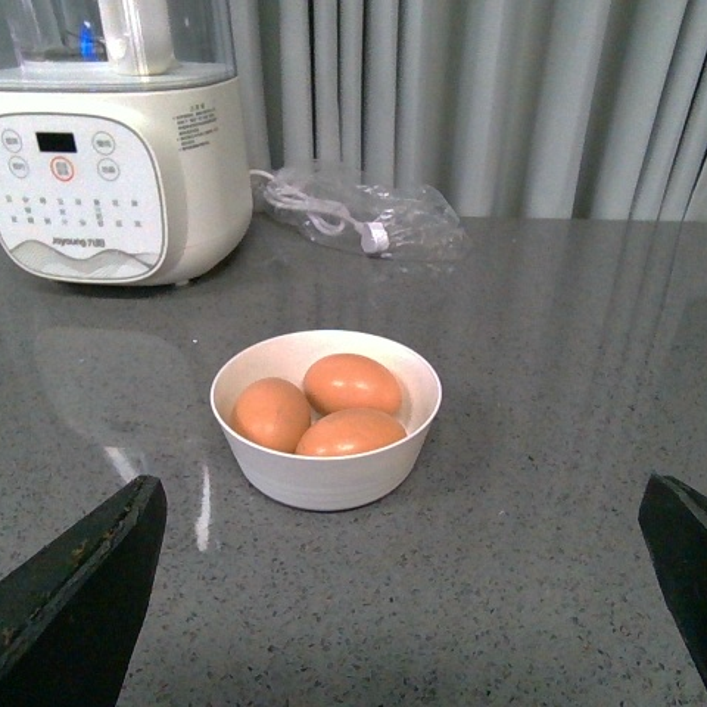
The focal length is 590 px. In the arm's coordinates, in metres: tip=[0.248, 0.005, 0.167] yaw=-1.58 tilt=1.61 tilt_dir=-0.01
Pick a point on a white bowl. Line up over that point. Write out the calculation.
White bowl: at (321, 477)
Going straight down, the gripper lands: below the picture
Offset right in the picture: about -0.021 m
Offset up in the picture: about 0.130 m
Picture right, in the arm's axes = (cos(yaw), sin(yaw)) = (cos(-1.58), sin(-1.58)) = (-0.009, -1.000)
Picture up, in the arm's axes = (-sin(yaw), cos(yaw)) = (1.000, -0.009)
Move = offset right * picture right + offset up * picture up = -0.021 * (-0.009, -1.000) + 0.130 * (1.000, -0.009) = (0.130, 0.020) m
Target = tip + move = (0.248, 0.005) + (0.130, 0.020) = (0.378, 0.025) m
Length of the move = sqrt(0.130^2 + 0.020^2) = 0.132 m
Already lined up (within 0.02 m)? 0.132 >= 0.02, so no
